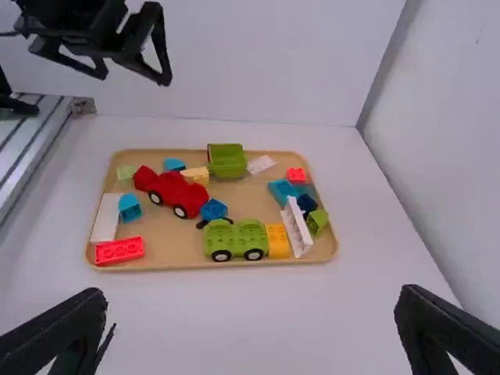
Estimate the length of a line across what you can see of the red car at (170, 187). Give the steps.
Physical span ≈ 6.3 cm
Opposite edges: (161, 204), (179, 172)
Span in the image = sqrt((179 - 161)^2 + (204 - 172)^2) = 37 px
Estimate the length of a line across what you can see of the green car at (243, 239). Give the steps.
Physical span ≈ 9.2 cm
Opposite edges: (205, 240), (267, 239)
Span in the image = sqrt((267 - 205)^2 + (240 - 239)^2) = 62 px
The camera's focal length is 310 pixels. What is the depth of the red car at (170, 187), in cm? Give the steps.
Depth = focal length * physical span / span in the image = 310 * 6.3 / 37 = 52.8 cm
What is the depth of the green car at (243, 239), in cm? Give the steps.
Depth = focal length * physical span / span in the image = 310 * 9.2 / 62 = 46.0 cm
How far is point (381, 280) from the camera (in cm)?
47.0
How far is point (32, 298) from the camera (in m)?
0.384
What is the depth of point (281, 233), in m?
0.481
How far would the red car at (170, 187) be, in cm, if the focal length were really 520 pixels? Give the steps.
Depth = focal length * physical span / span in the image = 520 * 6.3 / 37 = 88.5 cm
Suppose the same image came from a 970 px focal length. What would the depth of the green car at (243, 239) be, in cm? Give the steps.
Depth = focal length * physical span / span in the image = 970 * 9.2 / 62 = 143.9 cm
